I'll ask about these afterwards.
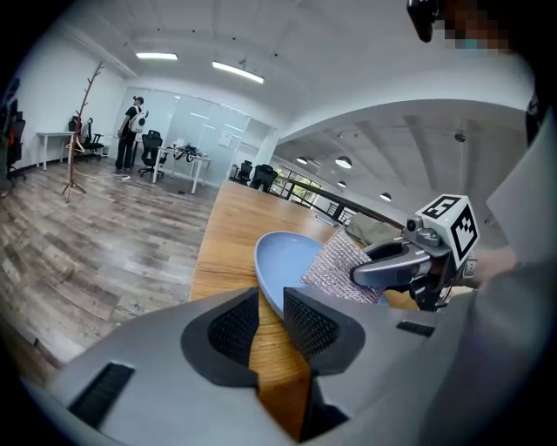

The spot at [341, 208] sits 51.2 inches from the camera.
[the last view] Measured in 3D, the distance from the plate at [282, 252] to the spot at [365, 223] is 29.8 inches.
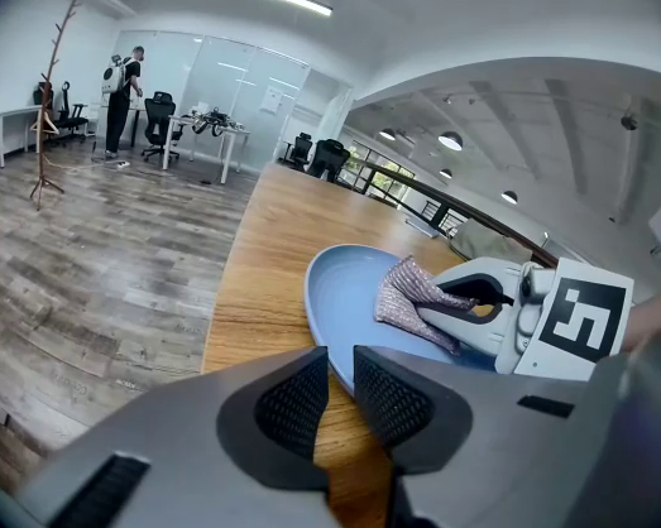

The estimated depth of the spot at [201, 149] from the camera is 118.6 inches.
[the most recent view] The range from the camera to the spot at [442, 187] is 227.7 inches.
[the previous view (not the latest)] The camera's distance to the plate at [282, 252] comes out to 9.8 inches.
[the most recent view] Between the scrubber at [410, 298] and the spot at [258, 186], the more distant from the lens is the spot at [258, 186].
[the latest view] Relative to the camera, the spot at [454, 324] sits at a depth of 6.5 inches.
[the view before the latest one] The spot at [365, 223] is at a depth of 29.6 inches.
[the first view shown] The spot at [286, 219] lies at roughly 20.9 inches from the camera.
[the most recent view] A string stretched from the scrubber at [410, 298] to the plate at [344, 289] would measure 3.0 inches.
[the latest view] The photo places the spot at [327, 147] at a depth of 92.9 inches.
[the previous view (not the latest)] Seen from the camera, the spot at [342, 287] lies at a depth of 6.0 inches.
